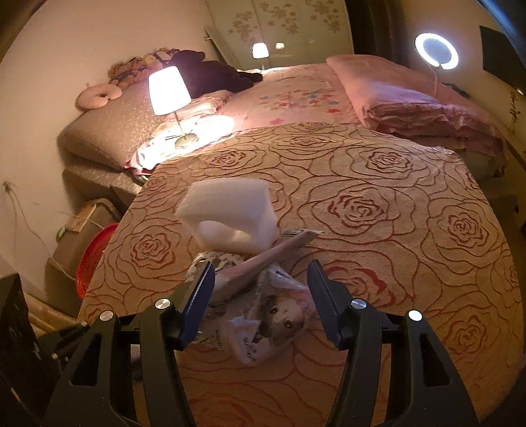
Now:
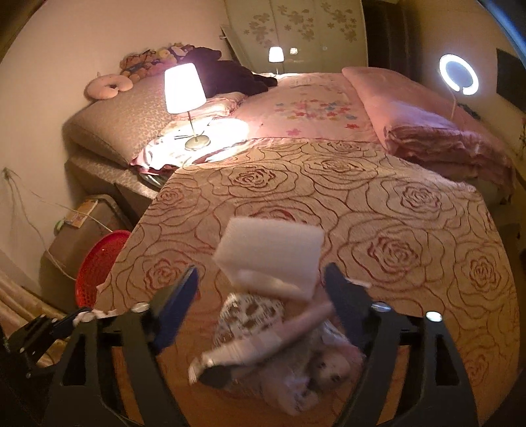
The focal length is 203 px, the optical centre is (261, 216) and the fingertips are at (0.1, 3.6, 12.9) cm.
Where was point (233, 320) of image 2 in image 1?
[198, 273]
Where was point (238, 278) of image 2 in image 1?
[201, 234]
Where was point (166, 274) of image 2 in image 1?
[149, 245]
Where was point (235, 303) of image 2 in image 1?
[201, 260]
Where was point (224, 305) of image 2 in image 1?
[192, 263]
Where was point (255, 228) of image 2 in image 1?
[209, 186]
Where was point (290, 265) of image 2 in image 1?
[236, 210]
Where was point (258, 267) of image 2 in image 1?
[210, 215]
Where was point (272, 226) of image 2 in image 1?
[222, 183]
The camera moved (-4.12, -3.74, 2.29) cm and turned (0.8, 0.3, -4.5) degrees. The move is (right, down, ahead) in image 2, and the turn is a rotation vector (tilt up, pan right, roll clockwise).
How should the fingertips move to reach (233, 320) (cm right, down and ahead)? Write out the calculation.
Match in image 1: (198, 273)
Lens distortion: too large to triangulate
Depth: about 16.0 cm
Right of the camera: about -2.4 cm
Down from the camera: about 9.1 cm
From the fingertips = (right, down, depth) - fingertips = (-2.4, 9.1, 16.0) - (0.1, 3.6, 12.9) = (-2.5, 5.5, 3.1) cm
Between the fingers? no
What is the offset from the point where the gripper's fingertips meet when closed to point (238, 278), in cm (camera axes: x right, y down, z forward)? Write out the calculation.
Match in image 1: (201, 234)
Lens distortion: small
Without the rotation = (201, 234) rotated by (-0.8, -0.3, 4.5) degrees = (198, 232)
Parallax in y = 232 - 278 = -46 px
Pixels from centre = 232 - 216 = 16 px
Depth = (focal length * move down - pixels from centre * move ahead) / parallax = (203 * (-3.74) - 16 * 2.29) / (-46) = (-759.22 - 36.64) / (-46) = -795.86 / (-46) = 17.3 cm
Right of the camera: about -2.0 cm
Down from the camera: about 5.5 cm
From the fingertips = (right, down, depth) - fingertips = (-2.0, 5.5, 17.3) - (0.1, 3.6, 12.9) = (-2.1, 1.9, 4.4) cm
Between the fingers? no
